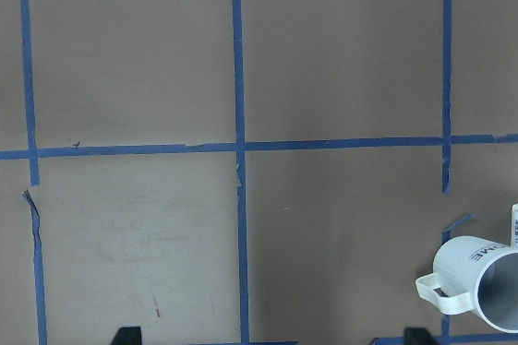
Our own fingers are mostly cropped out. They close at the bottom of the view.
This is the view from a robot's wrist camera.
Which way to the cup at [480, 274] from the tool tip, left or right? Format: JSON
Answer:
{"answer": "right"}
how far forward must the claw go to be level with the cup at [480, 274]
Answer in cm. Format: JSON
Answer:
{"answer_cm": 25.1}
